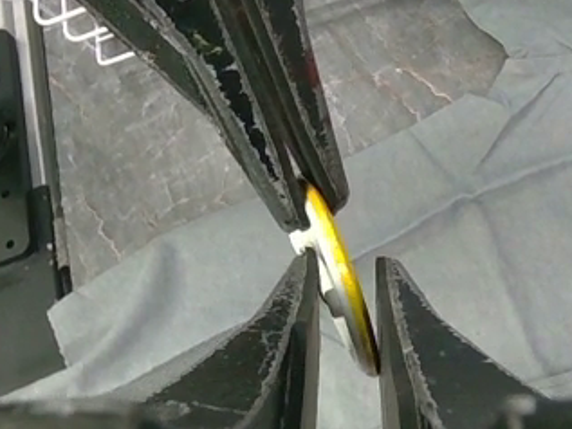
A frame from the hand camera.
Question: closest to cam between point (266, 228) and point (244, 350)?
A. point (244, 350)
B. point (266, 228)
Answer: A.

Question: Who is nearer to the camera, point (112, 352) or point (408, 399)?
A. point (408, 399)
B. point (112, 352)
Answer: A.

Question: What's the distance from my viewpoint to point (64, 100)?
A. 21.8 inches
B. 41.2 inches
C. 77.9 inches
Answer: A.

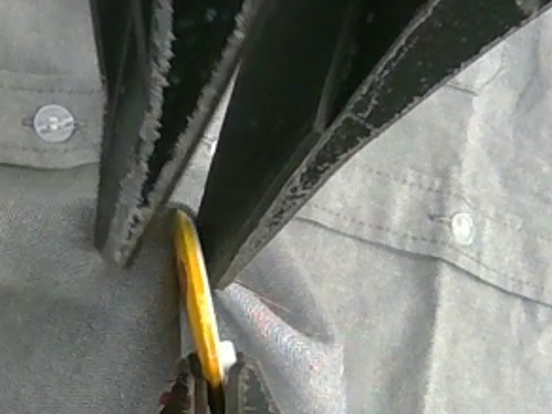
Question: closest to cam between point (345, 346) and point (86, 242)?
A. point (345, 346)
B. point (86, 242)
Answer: B.

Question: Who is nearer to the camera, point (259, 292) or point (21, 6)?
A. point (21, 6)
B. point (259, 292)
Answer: B.

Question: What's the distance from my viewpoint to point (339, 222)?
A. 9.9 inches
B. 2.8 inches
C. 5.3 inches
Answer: A.

